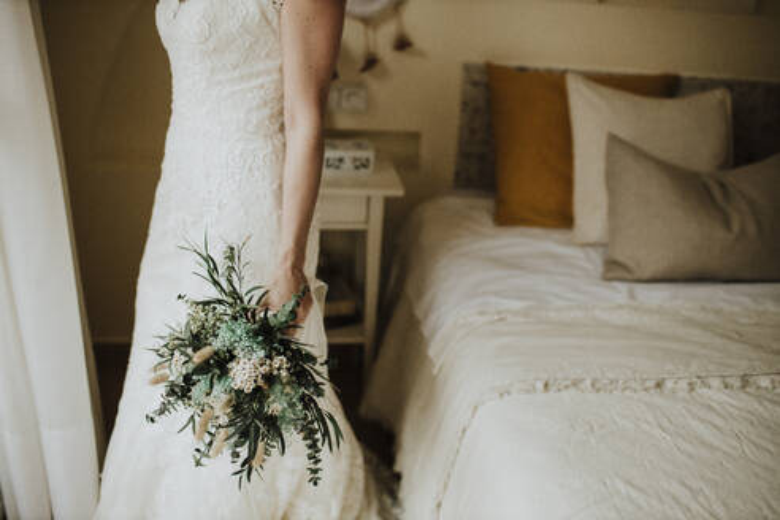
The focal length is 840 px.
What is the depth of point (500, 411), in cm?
168.7
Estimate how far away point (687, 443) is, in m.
1.605
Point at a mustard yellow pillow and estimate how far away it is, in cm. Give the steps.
Position in the image: (542, 140)
Opposite edges: (497, 222), (588, 75)
Size in pixels = √((588 - 497)² + (222 - 75)²) = 173 px
True size ≈ 48.7 cm
Depth = focal length × true size / size in pixels = 840 × 48.7 / 173 = 236.5 cm
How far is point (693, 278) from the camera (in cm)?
209.5
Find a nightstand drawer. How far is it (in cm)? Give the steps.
Position in the image: (343, 210)
Opposite edges: (319, 210), (367, 210)
Size in pixels = 367 - 319 = 48 px
True size ≈ 12.8 cm
Depth = focal length × true size / size in pixels = 840 × 12.8 / 48 = 224.0 cm
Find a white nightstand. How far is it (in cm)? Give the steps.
Position in the image: (368, 221)
Opposite edges: (363, 371), (378, 156)
Size in pixels = √((378 - 363)² + (371 - 156)²) = 216 px
True size ≈ 58.4 cm
Depth = focal length × true size / size in pixels = 840 × 58.4 / 216 = 227.1 cm
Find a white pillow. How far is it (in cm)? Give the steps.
Position in the image: (646, 130)
Opposite edges: (574, 165), (730, 103)
Size in pixels = √((730 - 574)² + (165 - 103)²) = 168 px
True size ≈ 44.9 cm
Depth = focal length × true size / size in pixels = 840 × 44.9 / 168 = 224.5 cm
